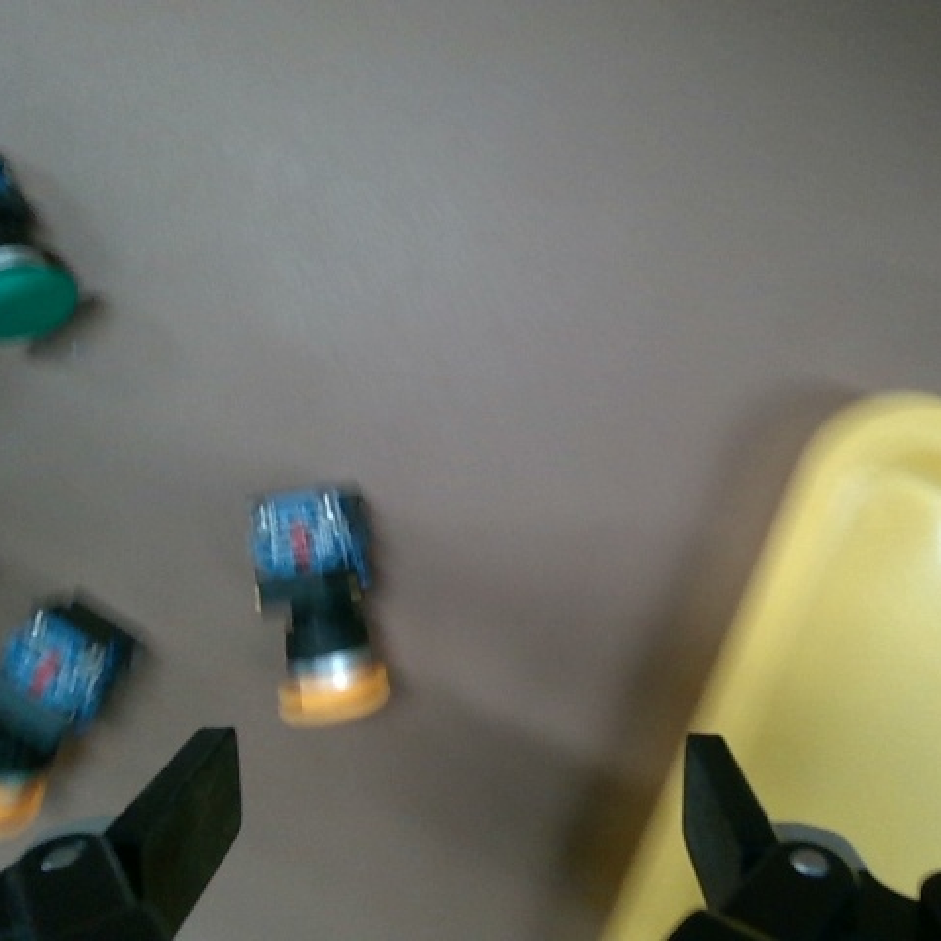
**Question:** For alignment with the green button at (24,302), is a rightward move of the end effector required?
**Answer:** No

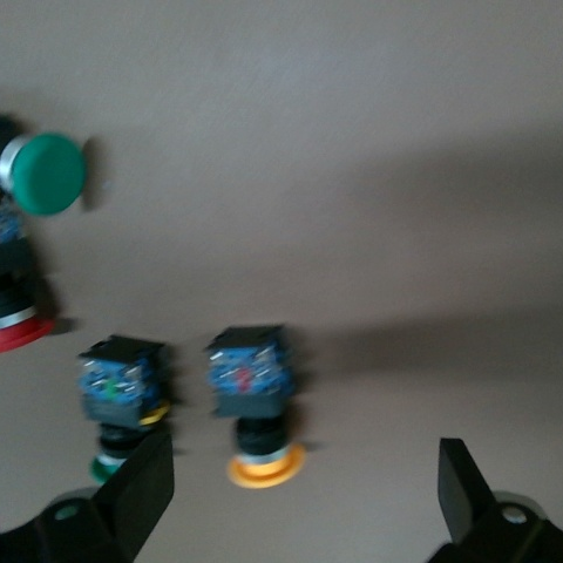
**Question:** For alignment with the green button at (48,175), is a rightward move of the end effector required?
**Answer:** No

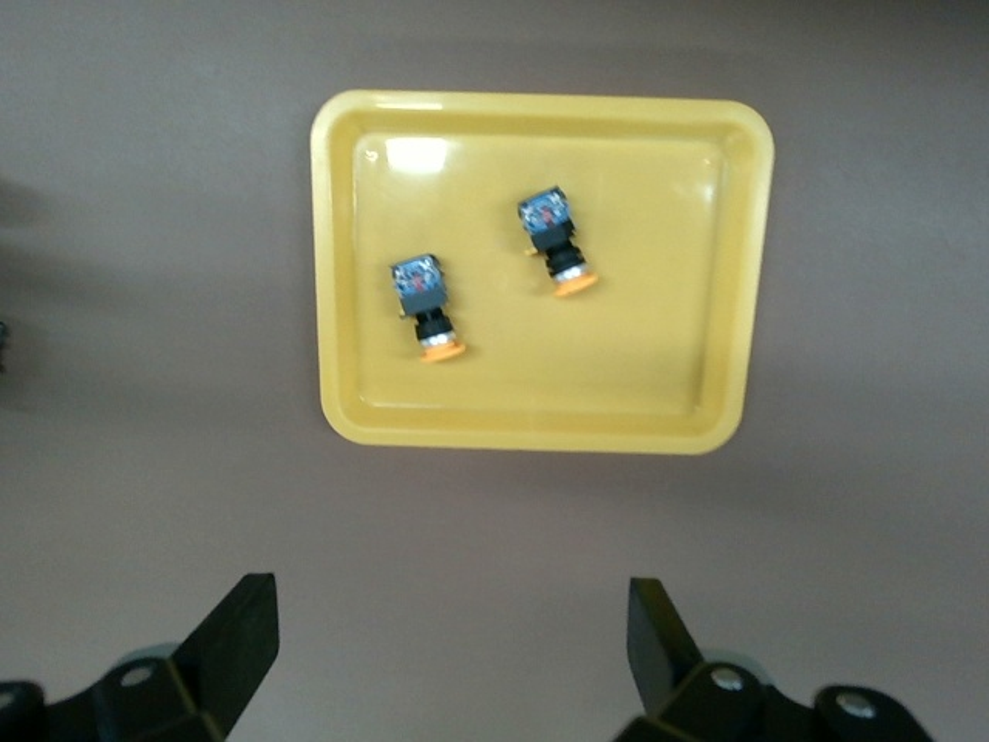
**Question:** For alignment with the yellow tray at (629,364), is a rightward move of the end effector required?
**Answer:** Yes

